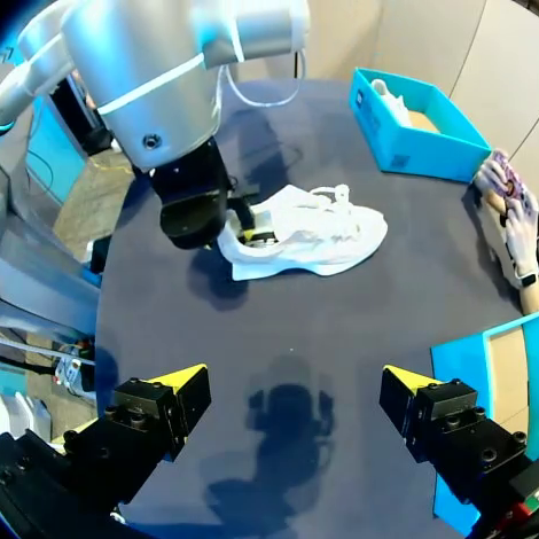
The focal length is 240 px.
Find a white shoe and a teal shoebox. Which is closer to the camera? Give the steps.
White shoe: at (323, 235), depth ≈ 33.9 cm
Teal shoebox: at (444, 146), depth ≈ 41.3 cm
Compare the depths: 33.9 < 41.3
Closer to the camera: white shoe
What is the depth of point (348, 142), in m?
0.55
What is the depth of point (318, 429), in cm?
32.6
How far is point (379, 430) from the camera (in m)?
0.32
